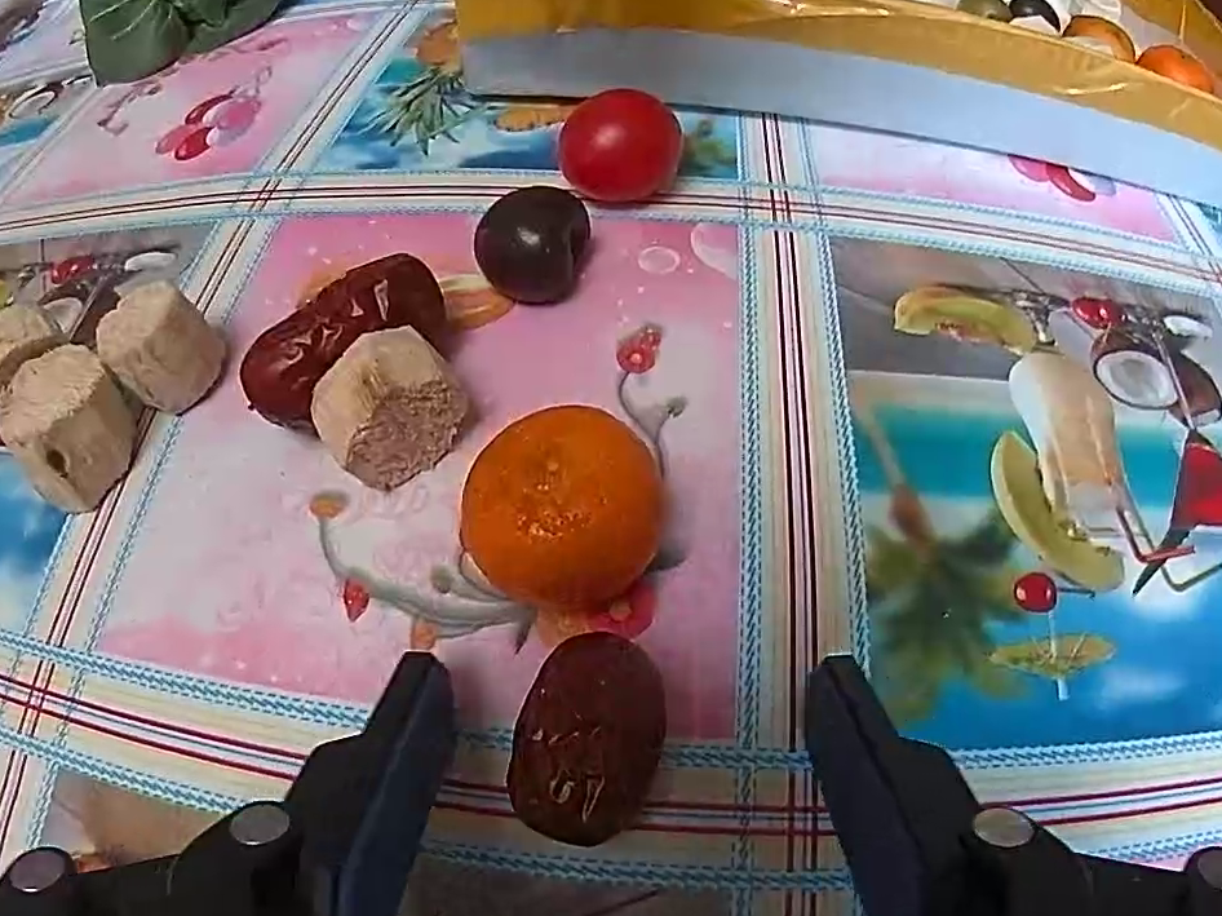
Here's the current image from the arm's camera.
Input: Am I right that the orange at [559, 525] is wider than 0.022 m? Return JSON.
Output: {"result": true}
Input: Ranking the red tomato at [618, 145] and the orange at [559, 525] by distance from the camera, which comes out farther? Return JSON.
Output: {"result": "red tomato"}
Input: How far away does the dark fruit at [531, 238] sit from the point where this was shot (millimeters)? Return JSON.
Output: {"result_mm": 165}
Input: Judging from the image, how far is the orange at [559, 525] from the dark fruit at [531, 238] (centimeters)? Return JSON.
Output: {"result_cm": 7}
